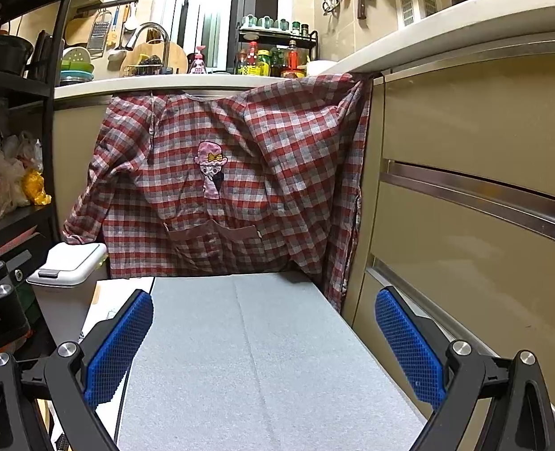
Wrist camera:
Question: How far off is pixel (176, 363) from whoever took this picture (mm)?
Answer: 370 millimetres

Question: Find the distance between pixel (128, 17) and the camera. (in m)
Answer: 0.955 metres

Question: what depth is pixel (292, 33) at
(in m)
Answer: 1.085 metres

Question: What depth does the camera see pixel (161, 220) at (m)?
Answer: 0.719 metres

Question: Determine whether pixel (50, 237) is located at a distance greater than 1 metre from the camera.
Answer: no

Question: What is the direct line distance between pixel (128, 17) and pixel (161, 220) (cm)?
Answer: 117.2 centimetres

